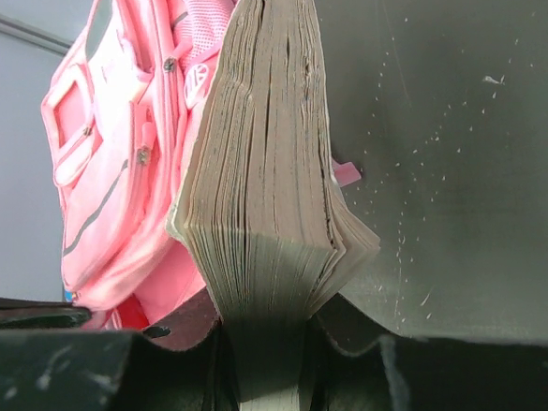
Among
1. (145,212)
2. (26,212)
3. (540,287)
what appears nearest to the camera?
(540,287)

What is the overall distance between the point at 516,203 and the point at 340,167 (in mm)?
133

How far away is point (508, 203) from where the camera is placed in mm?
227

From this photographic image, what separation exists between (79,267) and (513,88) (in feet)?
1.275

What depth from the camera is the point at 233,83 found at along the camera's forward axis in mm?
93

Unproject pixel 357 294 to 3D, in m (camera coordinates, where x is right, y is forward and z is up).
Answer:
(0.067, 0.292, -0.071)

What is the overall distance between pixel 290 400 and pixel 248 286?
0.098 feet

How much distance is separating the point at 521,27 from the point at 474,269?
0.521ft

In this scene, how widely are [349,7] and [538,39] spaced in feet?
0.518

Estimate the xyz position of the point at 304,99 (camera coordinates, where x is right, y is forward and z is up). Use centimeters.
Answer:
(0.8, 9.7, 2.8)

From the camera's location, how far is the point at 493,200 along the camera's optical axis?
0.763ft

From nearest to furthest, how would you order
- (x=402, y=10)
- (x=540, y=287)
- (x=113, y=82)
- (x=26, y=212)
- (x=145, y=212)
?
(x=540, y=287) < (x=402, y=10) < (x=145, y=212) < (x=113, y=82) < (x=26, y=212)

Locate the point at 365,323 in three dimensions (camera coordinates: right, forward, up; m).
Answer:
(0.020, 0.078, -0.025)

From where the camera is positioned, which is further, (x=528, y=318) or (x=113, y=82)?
(x=113, y=82)

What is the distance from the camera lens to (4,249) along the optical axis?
0.706 m

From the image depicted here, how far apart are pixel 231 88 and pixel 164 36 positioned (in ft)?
1.119

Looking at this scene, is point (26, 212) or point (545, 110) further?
point (26, 212)

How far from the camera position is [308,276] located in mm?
85

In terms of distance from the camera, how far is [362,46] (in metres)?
0.313

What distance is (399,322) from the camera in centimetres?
26.6

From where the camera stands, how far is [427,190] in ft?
0.860

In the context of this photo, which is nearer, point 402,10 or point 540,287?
point 540,287

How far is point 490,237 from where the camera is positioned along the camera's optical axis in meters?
0.231
